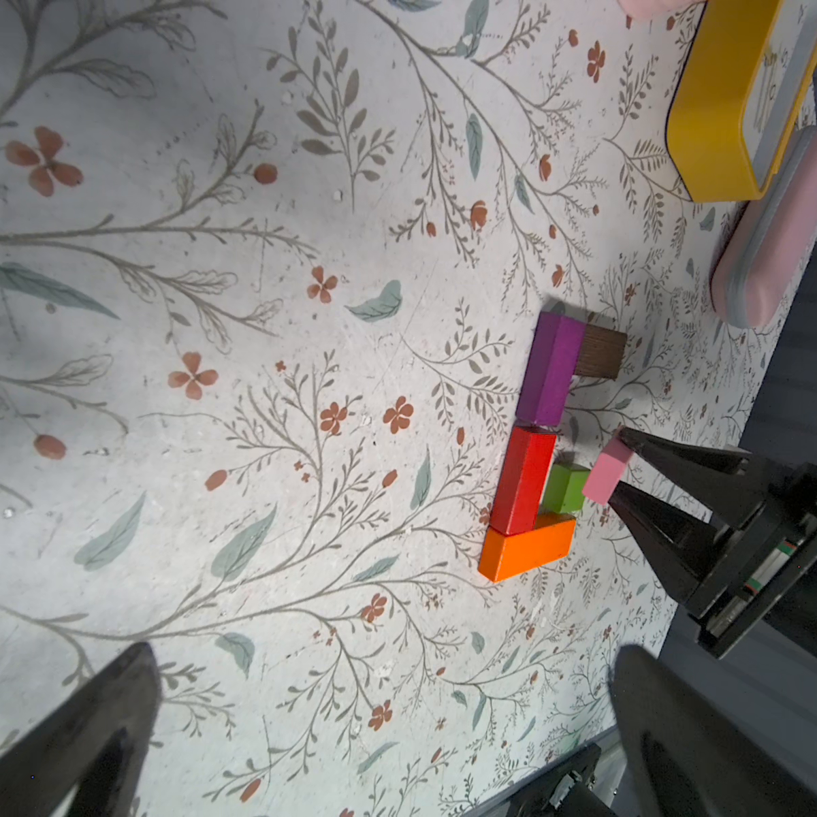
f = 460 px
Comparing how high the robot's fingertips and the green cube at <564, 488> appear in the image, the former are lower.
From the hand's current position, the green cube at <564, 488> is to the right.
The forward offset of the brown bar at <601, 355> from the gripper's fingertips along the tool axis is 21 cm.
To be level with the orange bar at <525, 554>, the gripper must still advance 16 cm.
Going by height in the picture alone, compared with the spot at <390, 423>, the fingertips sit lower.
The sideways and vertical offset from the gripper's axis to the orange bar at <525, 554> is 9 cm to the right and 12 cm down.
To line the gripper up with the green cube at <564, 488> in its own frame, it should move 12 cm to the right and 9 cm down.
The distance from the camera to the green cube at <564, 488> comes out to 30 cm.
